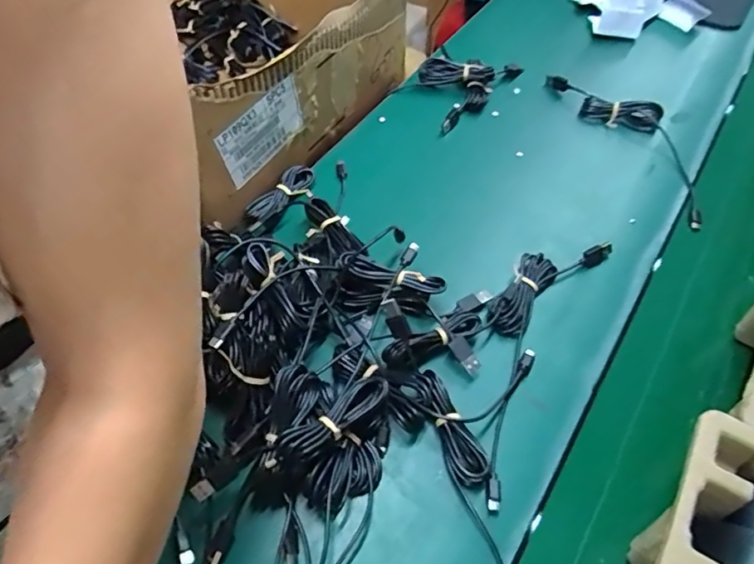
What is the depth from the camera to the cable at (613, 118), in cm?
62.5
